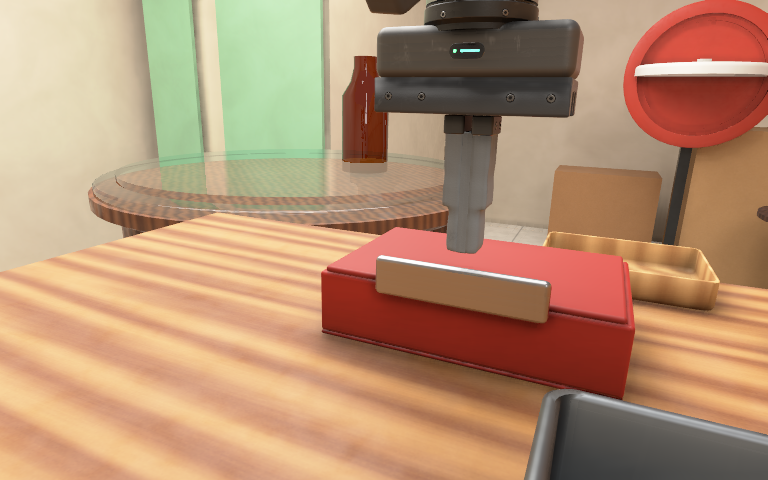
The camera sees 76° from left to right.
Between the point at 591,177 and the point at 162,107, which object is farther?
the point at 591,177

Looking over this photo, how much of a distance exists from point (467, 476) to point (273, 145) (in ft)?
7.22

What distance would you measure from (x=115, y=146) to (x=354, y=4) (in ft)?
4.67

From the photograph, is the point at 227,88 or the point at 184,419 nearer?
the point at 184,419

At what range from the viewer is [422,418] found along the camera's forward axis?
0.949 feet

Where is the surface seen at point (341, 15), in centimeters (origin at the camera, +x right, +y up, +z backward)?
(-18.8, 99.3, -215.6)

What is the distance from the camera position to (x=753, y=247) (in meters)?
2.49

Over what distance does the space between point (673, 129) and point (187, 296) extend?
2653mm

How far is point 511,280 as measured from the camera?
1.012ft

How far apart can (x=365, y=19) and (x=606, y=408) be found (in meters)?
2.47

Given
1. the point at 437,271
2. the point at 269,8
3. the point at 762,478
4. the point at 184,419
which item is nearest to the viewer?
the point at 762,478

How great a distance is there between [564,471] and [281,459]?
14.3 cm

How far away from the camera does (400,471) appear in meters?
0.25

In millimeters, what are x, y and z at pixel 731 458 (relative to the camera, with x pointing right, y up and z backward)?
(114, -72, -160)

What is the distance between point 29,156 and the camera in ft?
7.08

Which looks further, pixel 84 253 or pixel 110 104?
pixel 110 104

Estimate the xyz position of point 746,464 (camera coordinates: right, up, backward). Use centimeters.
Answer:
(11.8, -7.3, -15.8)

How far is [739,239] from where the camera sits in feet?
8.23

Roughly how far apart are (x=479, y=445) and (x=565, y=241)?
15.12 inches

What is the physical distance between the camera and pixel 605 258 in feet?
1.33

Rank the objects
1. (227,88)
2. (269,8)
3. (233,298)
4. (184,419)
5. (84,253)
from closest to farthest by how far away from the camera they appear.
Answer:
(184,419), (233,298), (84,253), (269,8), (227,88)

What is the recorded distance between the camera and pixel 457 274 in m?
0.32

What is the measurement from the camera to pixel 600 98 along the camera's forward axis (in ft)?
11.47
